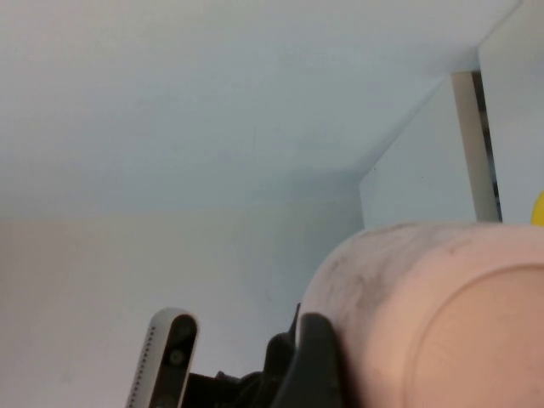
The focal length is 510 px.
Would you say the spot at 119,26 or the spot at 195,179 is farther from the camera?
spot at 195,179
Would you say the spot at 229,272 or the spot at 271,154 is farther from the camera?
spot at 229,272
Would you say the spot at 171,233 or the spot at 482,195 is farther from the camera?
spot at 171,233
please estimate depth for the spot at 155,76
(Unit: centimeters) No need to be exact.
72
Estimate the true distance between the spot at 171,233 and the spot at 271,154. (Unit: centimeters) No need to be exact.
55
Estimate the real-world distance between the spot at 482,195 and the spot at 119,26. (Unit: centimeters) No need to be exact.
55
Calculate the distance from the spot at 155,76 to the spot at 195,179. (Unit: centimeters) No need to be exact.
54
